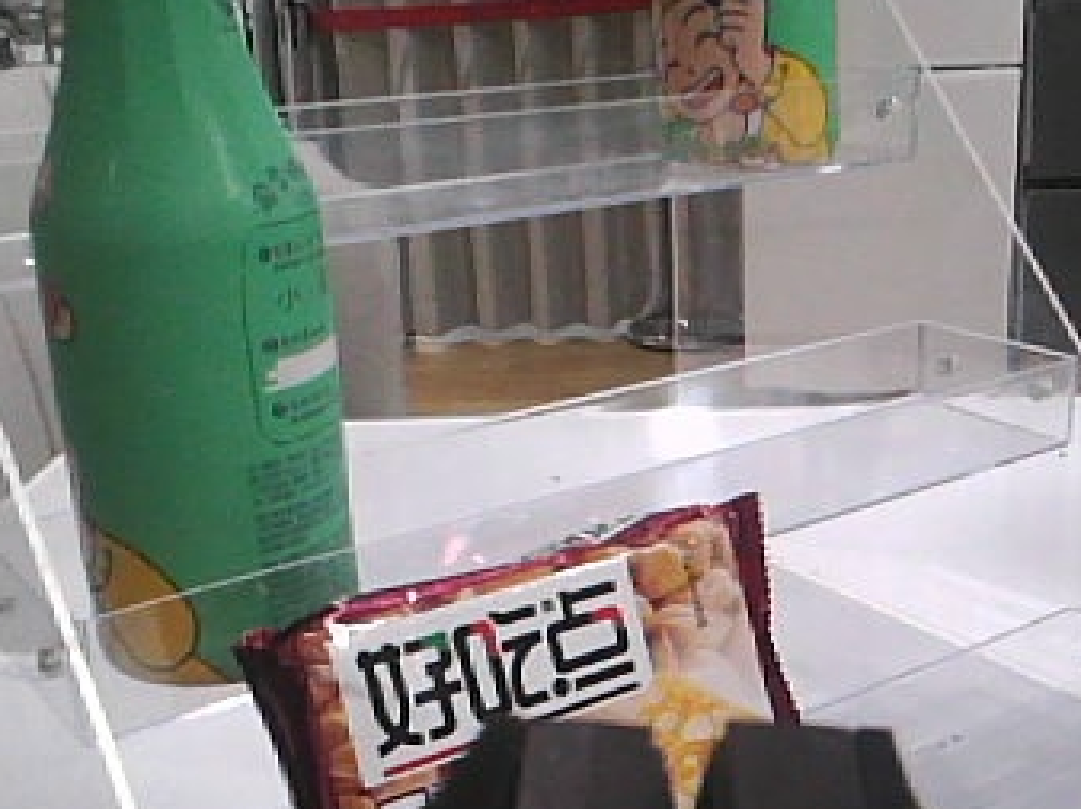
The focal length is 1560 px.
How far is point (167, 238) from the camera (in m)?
0.348
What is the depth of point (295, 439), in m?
0.375
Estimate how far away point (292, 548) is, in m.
0.380
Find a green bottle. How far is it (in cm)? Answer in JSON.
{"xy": [180, 238], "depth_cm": 34.9}
